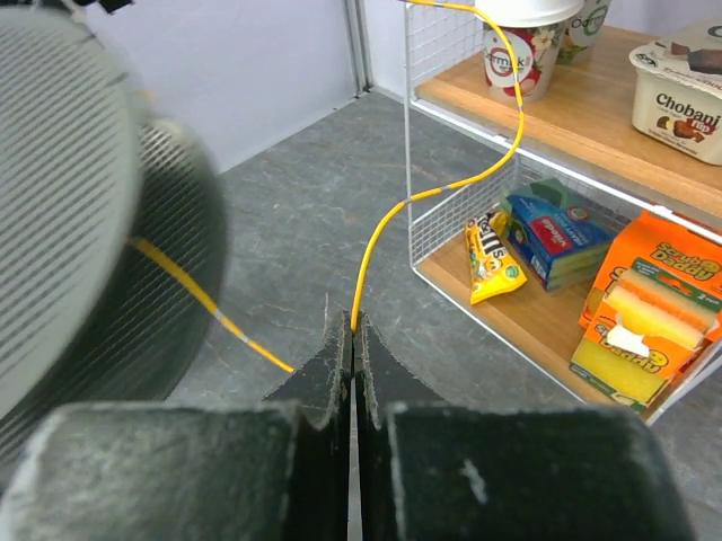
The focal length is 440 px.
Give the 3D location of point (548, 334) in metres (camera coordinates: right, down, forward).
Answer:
(0.206, 0.068, 0.476)

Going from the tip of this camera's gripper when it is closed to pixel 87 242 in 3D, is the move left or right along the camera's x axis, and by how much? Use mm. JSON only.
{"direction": "left", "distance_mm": 82}

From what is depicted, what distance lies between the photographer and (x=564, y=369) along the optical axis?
0.45 metres

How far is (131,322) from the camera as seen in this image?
0.14 meters

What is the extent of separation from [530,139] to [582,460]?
326 mm

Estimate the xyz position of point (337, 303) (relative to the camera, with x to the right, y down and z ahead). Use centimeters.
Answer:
(-2.7, 4.1, 55.7)

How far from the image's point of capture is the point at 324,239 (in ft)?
2.08

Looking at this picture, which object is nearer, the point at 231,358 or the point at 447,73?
the point at 447,73

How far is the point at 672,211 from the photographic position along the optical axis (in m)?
0.26

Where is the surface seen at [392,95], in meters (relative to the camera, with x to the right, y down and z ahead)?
(0.066, -0.350, 0.875)

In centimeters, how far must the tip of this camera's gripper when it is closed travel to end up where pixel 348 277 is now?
43.1

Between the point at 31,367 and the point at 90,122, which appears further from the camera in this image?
the point at 90,122

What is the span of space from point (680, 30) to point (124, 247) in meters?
0.36

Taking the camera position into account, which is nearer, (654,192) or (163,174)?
(163,174)

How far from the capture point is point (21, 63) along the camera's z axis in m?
0.17

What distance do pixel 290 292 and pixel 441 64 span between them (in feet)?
1.07

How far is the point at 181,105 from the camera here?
0.74 m

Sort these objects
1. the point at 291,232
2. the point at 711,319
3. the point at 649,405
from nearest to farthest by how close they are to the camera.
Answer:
the point at 711,319, the point at 649,405, the point at 291,232

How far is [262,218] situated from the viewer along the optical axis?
68.0 centimetres

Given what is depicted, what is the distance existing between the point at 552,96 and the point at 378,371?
328 mm

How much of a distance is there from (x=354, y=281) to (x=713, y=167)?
0.39m

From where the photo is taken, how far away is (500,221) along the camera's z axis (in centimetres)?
54.3

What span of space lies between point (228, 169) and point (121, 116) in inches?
25.78

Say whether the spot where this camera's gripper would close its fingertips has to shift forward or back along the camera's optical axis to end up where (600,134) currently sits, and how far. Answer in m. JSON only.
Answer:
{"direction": "forward", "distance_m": 0.156}

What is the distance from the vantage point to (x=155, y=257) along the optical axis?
0.15 meters

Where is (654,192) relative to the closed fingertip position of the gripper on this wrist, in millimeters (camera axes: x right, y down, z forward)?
(182, -66, 116)

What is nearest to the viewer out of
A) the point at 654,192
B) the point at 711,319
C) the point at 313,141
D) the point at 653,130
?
the point at 654,192
